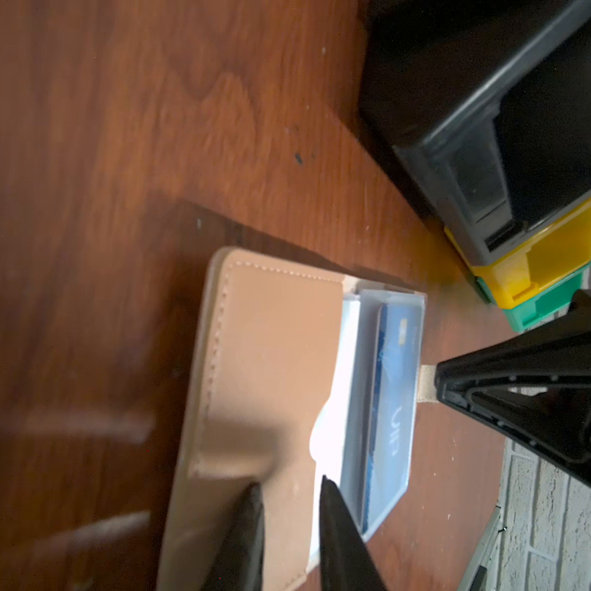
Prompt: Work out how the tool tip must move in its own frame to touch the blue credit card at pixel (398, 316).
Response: The fingertips need to go 5 centimeters right, 1 centimeter up and 8 centimeters forward.

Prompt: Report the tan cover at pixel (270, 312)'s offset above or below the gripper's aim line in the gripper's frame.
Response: Approximately 5 centimeters up.

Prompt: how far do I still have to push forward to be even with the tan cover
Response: Still 2 centimeters.

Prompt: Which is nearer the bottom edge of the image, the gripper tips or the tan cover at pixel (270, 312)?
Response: The gripper tips are closer to the bottom edge than the tan cover at pixel (270, 312).

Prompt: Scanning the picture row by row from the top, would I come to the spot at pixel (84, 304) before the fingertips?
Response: Yes.

